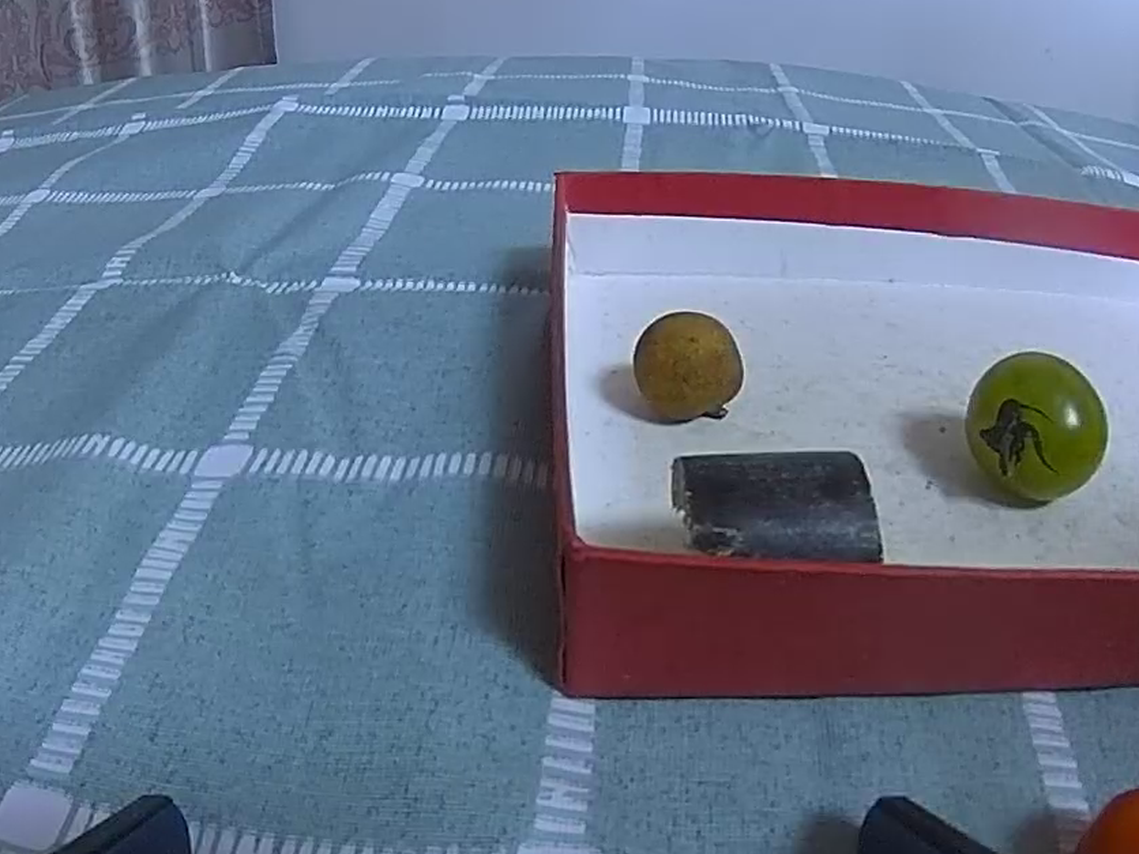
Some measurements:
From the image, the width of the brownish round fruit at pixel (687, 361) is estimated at 2.5 centimeters.
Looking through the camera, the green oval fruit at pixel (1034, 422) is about 19.9 centimeters away.
